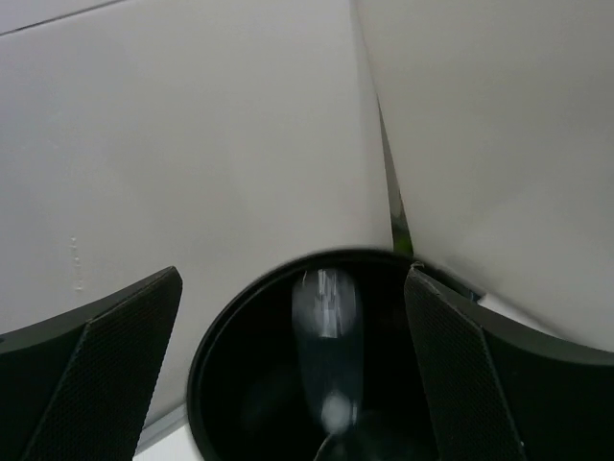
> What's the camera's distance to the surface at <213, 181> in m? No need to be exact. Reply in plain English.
The photo places the surface at <213, 181> at a depth of 0.52 meters.
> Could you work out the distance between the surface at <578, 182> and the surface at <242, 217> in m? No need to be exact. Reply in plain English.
A string stretched from the surface at <578, 182> to the surface at <242, 217> would measure 0.42 meters.
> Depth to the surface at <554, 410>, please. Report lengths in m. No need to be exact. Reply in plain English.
The z-distance from the camera to the surface at <554, 410> is 0.06 meters.
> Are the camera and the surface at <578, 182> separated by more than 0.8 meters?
No.
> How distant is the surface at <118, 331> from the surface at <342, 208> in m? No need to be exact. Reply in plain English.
The real-world distance between the surface at <342, 208> and the surface at <118, 331> is approximately 0.58 meters.
